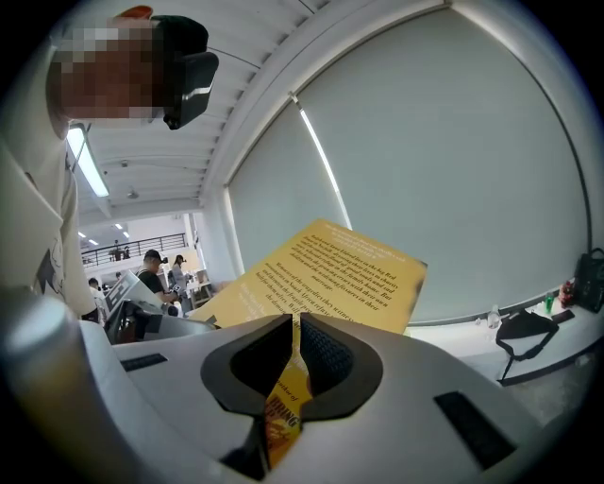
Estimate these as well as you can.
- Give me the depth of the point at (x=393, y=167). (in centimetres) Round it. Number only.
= 67
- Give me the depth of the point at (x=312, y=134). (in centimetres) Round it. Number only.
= 96
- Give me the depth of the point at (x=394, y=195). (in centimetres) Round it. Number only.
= 70
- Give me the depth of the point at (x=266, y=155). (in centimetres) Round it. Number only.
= 132
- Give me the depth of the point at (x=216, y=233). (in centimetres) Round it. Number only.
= 208
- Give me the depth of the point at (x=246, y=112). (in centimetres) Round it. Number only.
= 111
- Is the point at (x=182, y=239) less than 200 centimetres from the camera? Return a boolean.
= false
